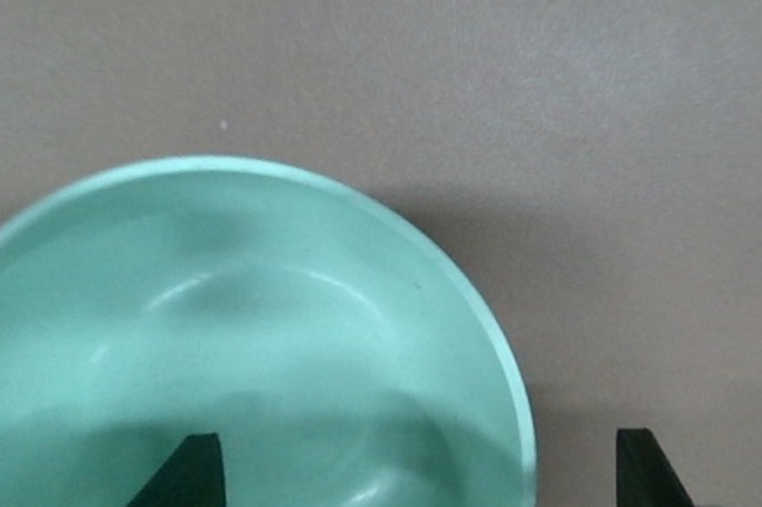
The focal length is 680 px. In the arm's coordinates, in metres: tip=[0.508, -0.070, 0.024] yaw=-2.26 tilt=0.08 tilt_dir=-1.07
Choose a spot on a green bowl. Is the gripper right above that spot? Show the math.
Green bowl: at (215, 354)
Where the gripper would land: (422, 415)
Gap right in the image ≈ -0.057 m
Gap up in the image ≈ 0.017 m
Image right, in the arm's axes = (cos(yaw), sin(yaw)) = (cos(-2.26), sin(-2.26)) = (-0.636, -0.772)
Image up, in the arm's axes = (-sin(yaw), cos(yaw)) = (0.772, -0.636)
Move = gap right · image right + gap up · image up = -0.057 · (-0.636, -0.772) + 0.017 · (0.772, -0.636) = (0.049, 0.033) m
Target = tip + move = (0.508, -0.070) + (0.049, 0.033) = (0.557, -0.037) m
Length of the move = √(0.049² + 0.033²) = 0.059 m
Lined up (within 0.02 m)? 0.059 ≥ 0.02, so no
